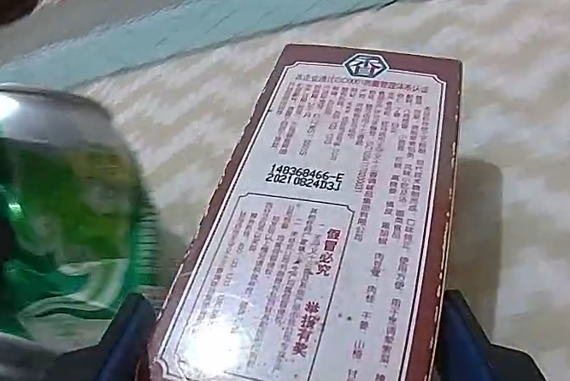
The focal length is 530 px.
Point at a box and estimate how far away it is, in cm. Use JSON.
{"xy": [299, 322], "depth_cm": 10.1}
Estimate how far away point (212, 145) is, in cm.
23.3
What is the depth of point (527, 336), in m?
0.130
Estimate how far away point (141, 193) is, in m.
0.158
